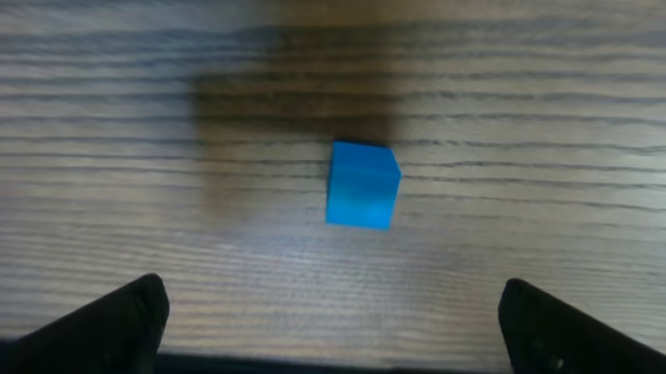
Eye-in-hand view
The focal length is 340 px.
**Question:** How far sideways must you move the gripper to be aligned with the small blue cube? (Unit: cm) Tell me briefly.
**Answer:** For the small blue cube: 0.8 cm right.

